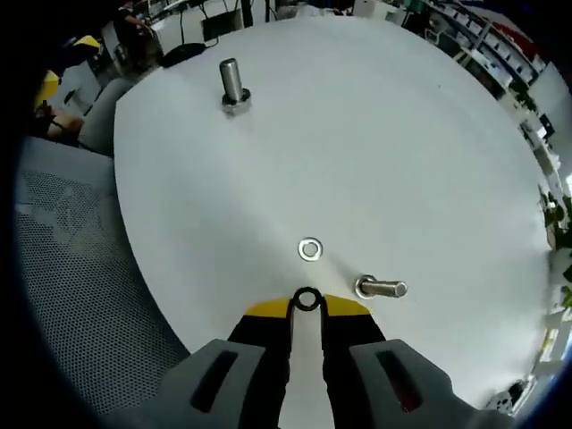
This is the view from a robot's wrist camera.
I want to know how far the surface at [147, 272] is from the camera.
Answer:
Close to 5.3 in.
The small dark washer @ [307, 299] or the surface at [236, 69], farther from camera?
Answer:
It's the surface at [236, 69].
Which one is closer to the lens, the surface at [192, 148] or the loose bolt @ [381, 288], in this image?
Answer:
The loose bolt @ [381, 288] is closest.
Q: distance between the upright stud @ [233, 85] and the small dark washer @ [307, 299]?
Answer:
I get 8.5 in.
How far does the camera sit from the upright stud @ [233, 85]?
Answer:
6.3 in or so.
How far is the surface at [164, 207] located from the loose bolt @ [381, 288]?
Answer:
Around 7.9 in.
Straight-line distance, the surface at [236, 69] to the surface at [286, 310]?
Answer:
~8.4 in
